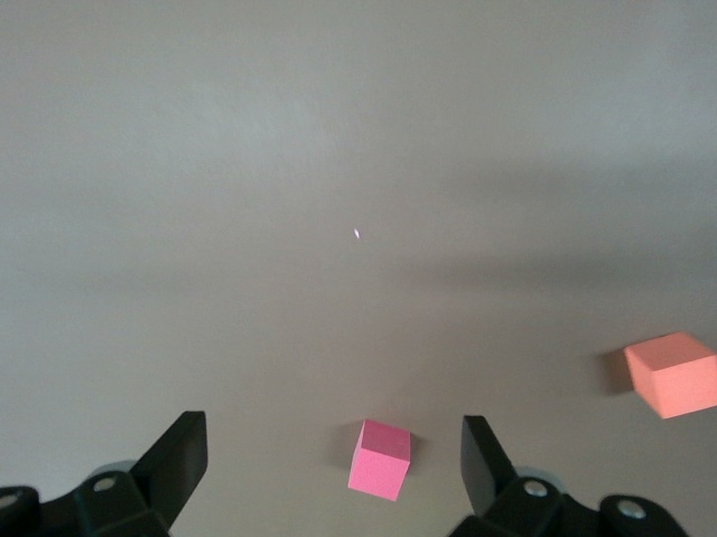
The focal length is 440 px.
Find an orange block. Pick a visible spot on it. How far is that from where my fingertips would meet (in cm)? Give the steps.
Where the fingertips would meet: pixel (334, 437), depth ≈ 16.4 cm
Orange block: pixel (673, 373), depth ≈ 43.7 cm
Forward = object depth − fingertip depth = 43.7 − 16.4 = 27.3 cm
Right of the fingertips ≈ 32.8 cm
Down from the fingertips ≈ 3.9 cm
Straight-line distance = √(forward² + right² + down²) = √(27.3² + 32.8² + 3.9²) = 42.9 cm
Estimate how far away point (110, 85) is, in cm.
46.0
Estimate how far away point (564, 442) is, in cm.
53.5
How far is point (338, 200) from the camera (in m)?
0.474
